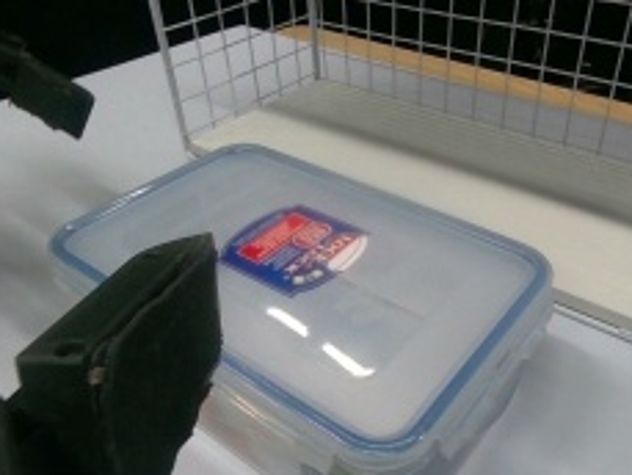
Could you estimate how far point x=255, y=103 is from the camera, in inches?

21.2 in.

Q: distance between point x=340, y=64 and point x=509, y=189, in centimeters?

27.4 cm.

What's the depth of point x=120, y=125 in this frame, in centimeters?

52.8 cm.

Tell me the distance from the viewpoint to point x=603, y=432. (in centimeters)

24.4 cm.

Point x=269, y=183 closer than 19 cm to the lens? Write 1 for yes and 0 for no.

0

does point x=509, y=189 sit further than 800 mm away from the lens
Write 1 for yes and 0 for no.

0

